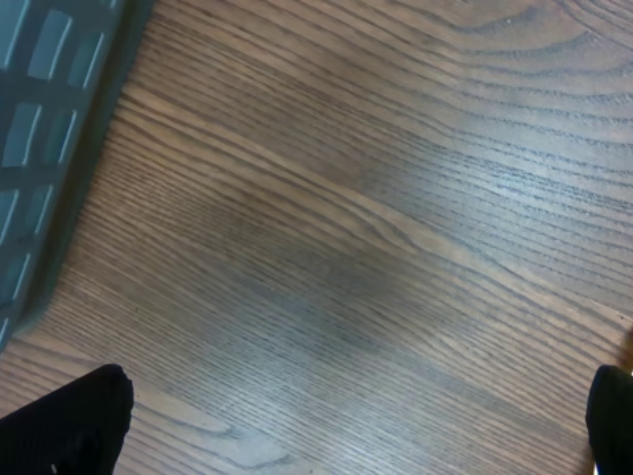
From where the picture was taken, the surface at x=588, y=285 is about 21.9 cm away.
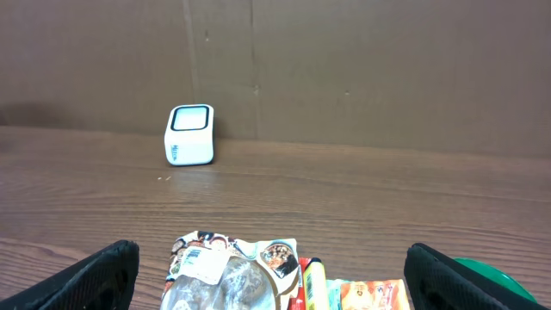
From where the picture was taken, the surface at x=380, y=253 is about 33.3 cm away.
